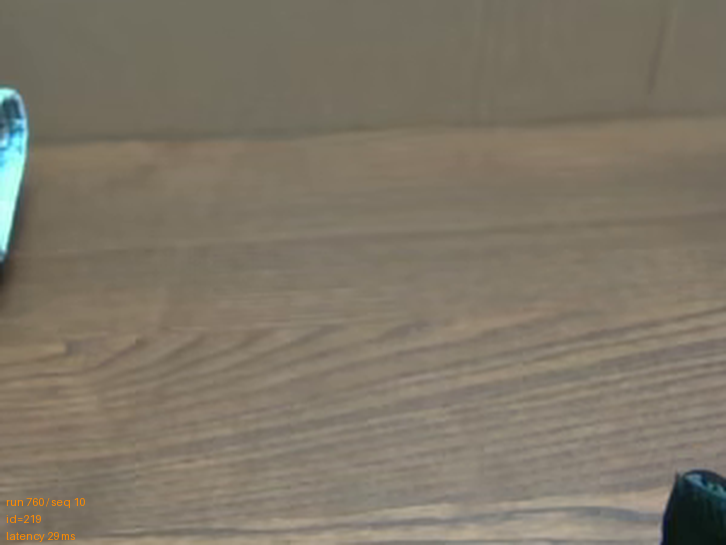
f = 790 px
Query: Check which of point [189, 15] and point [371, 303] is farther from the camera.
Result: The farther one is point [189, 15].
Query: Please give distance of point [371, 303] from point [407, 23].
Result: Roughly 262 millimeters in a straight line.
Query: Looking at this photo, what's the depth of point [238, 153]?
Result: 584 millimeters, roughly.
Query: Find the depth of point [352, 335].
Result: I'd estimate 403 millimeters.
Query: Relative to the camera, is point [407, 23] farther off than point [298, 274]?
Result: Yes
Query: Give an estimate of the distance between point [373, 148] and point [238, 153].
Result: It comes to 103 millimeters.
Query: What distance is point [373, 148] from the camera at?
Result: 598 millimeters, roughly.
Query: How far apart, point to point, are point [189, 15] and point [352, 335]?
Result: Roughly 297 millimeters in a straight line.
